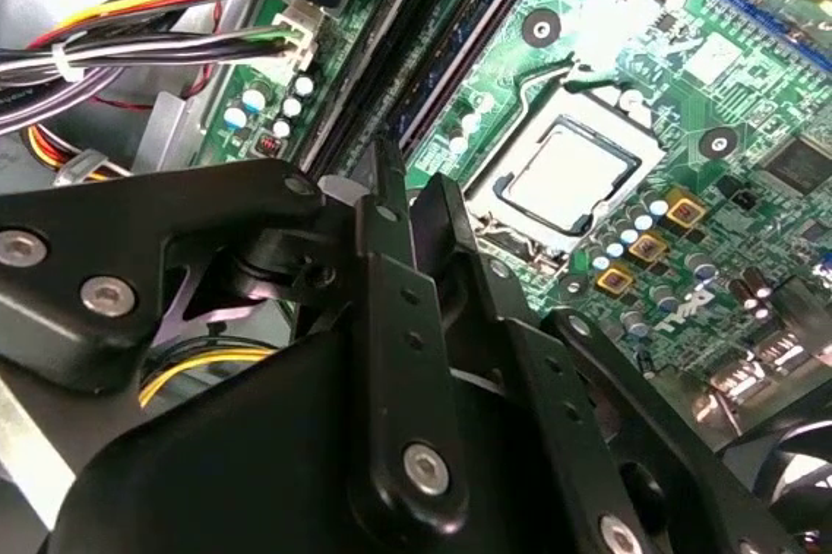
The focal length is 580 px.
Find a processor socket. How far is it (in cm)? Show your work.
Position in the image: (573, 160)
Edges: (515, 230), (616, 108)
Size in pixels = sqrt((616 - 515)**2 + (230 - 108)**2) = 158 px
Actual size ~ 5.5 cm
Depth = focal length * actual size / size in pixels = 580 * 5.5 / 158 = 20.2 cm
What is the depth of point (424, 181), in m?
0.21
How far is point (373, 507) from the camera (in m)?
0.06
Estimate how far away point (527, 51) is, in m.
0.19
